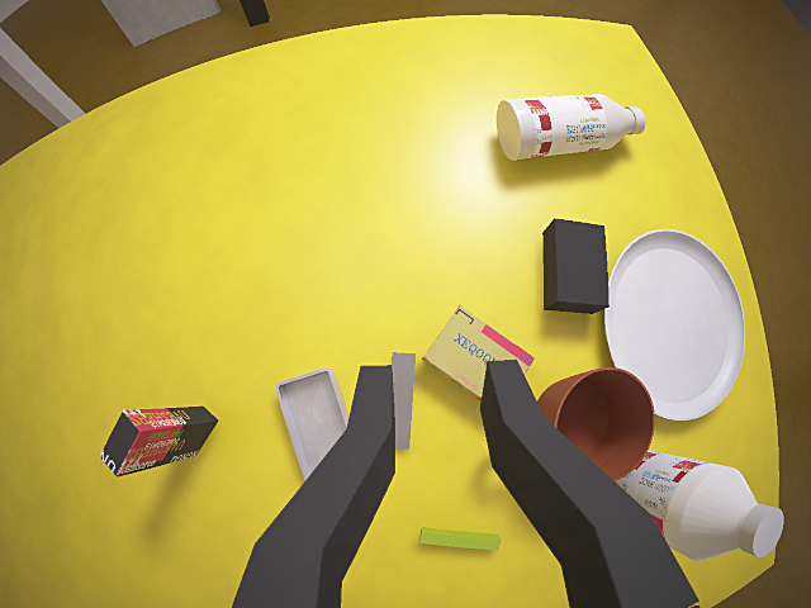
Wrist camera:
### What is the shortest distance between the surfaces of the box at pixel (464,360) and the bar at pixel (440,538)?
11 centimeters.

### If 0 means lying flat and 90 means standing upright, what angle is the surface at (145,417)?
90 deg.

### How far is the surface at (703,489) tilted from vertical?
30 deg.

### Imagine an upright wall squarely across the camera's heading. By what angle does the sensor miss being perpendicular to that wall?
12 deg.

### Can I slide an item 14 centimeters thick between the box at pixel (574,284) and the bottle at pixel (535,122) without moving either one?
No.

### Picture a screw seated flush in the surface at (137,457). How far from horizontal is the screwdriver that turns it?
0 deg.

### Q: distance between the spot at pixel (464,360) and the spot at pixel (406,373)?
5 centimeters.

